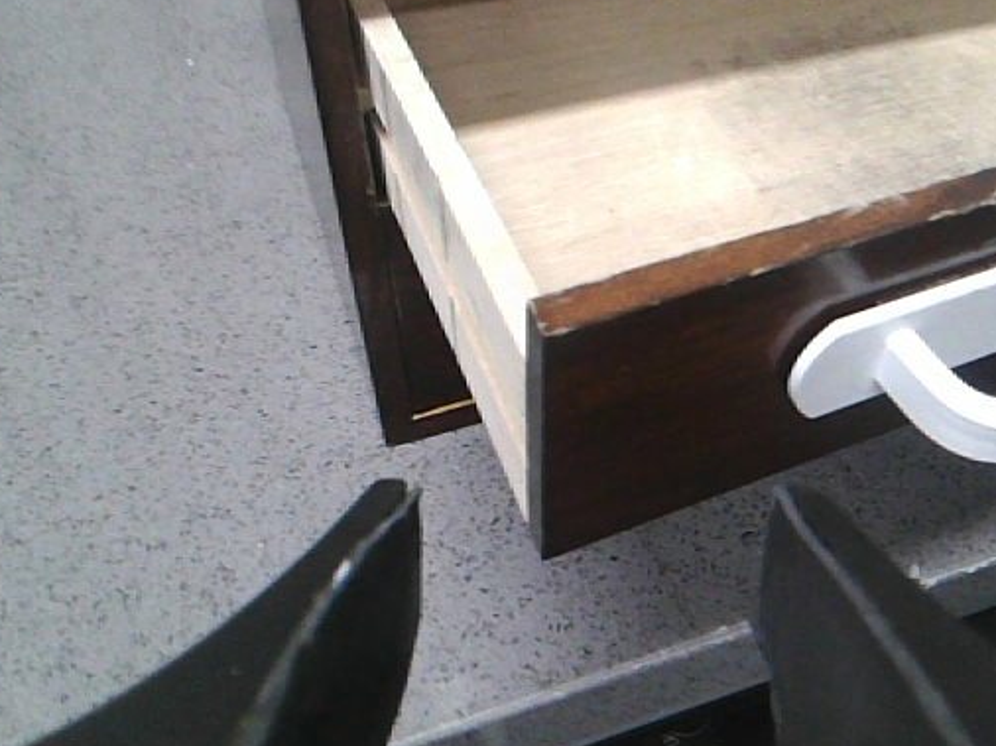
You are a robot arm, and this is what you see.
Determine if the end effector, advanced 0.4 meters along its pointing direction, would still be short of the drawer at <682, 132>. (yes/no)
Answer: no
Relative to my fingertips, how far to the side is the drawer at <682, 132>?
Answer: right: 0.031 meters
